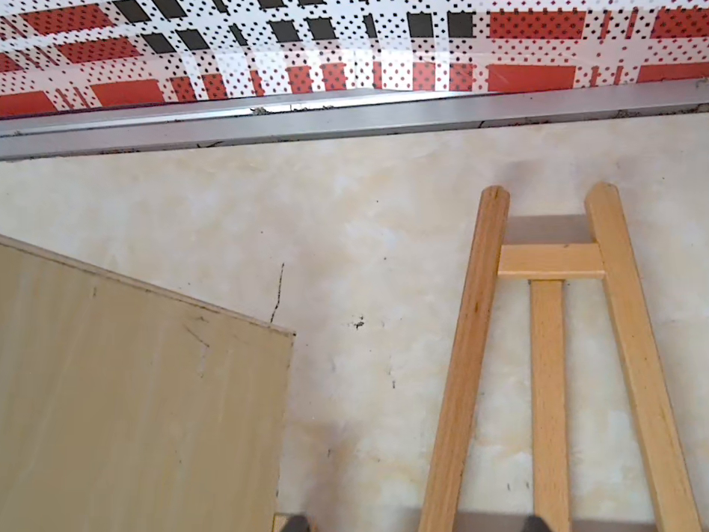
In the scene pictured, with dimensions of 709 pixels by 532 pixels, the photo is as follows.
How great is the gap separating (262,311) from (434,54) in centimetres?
23.3

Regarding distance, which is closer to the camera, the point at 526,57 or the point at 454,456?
the point at 454,456

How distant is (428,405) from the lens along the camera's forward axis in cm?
31.7

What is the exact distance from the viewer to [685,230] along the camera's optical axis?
1.019ft

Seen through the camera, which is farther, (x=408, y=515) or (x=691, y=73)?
(x=691, y=73)

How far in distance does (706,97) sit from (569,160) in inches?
4.79

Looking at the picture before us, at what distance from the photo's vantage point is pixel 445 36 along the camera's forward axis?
385 mm

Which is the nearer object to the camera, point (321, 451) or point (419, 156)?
point (321, 451)

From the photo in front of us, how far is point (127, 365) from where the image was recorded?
218mm

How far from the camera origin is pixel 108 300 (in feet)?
0.703

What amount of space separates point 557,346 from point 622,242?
0.228 feet

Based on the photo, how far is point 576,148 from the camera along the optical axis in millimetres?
349

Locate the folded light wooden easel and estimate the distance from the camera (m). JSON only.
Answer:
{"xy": [549, 382], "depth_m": 0.288}

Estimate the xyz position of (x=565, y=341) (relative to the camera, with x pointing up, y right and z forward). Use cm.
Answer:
(-4.5, 13.5, 30.7)

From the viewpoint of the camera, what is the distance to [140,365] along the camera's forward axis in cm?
22.2

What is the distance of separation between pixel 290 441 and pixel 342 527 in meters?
0.059

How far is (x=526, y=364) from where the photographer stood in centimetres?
30.9

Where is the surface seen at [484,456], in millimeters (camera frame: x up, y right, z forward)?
(-108, 80, 298)
